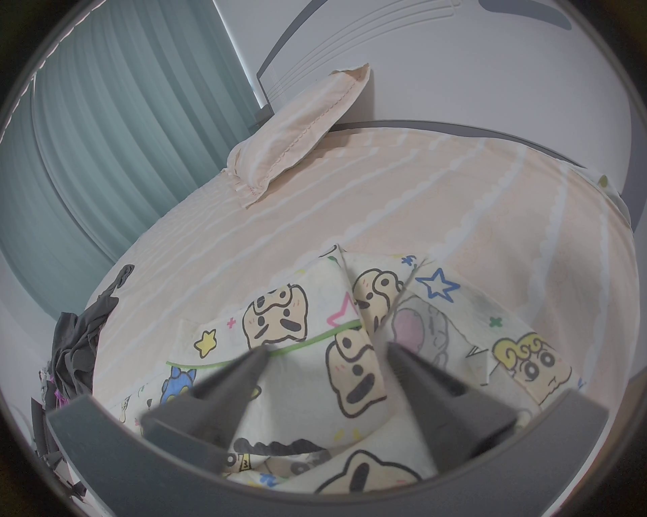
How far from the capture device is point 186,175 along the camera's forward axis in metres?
1.028

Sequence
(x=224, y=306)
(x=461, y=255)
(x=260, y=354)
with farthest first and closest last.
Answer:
(x=224, y=306) → (x=461, y=255) → (x=260, y=354)

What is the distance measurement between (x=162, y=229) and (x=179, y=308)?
2.032ft

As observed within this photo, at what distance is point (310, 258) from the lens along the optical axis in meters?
0.160

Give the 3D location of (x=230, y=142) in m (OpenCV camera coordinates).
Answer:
(-0.726, -0.915, 1.114)

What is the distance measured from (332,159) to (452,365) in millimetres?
373

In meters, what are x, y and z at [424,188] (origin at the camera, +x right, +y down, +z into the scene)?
(0.120, -0.084, 0.182)

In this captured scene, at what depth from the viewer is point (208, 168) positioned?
1108 mm

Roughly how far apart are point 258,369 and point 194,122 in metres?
1.578

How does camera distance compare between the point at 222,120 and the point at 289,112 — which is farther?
the point at 222,120

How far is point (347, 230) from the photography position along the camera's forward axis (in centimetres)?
17.0

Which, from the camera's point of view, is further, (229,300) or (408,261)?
(229,300)

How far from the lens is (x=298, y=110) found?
12.36 inches

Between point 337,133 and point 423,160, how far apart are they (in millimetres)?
310

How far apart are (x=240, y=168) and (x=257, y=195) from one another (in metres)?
0.134

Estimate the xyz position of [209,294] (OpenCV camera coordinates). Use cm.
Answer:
(-12.4, 3.9, 16.9)

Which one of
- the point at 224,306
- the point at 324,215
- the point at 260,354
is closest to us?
the point at 260,354

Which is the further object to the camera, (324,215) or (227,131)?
(227,131)

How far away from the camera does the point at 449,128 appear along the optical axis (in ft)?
0.821

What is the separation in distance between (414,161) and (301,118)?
10.00 inches

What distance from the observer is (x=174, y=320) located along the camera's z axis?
0.161 meters

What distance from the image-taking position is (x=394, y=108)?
318 mm

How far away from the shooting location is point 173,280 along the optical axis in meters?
0.221
